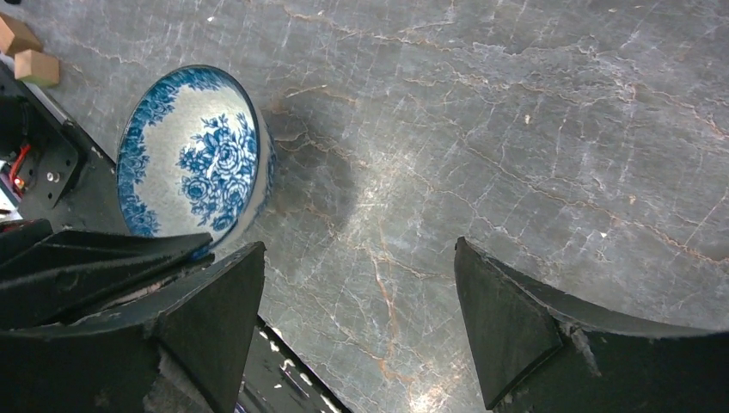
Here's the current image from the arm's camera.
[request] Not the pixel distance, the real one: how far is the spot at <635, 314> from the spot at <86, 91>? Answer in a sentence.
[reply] Measured point to point, the spot at <635, 314> and the spot at <86, 91> are 19.2 inches apart.
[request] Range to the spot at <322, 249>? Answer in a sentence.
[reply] The spot at <322, 249> is at a depth of 10.6 inches.
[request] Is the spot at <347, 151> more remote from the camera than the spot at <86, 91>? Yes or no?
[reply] No.
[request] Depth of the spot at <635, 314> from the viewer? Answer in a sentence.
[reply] The estimated depth of the spot at <635, 314> from the camera is 8.0 inches.
